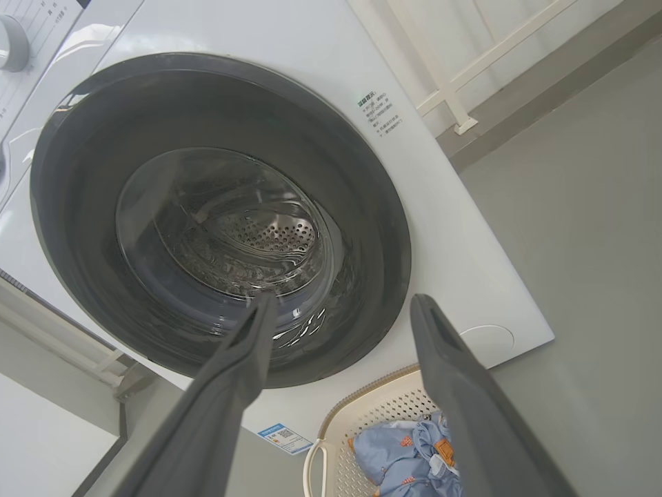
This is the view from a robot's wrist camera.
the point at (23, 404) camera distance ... 1.23 m.
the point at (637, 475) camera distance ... 0.37 m.
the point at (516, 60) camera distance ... 1.15 m.
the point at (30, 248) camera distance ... 0.45 m.
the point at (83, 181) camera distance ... 0.38 m.
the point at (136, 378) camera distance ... 1.53 m.
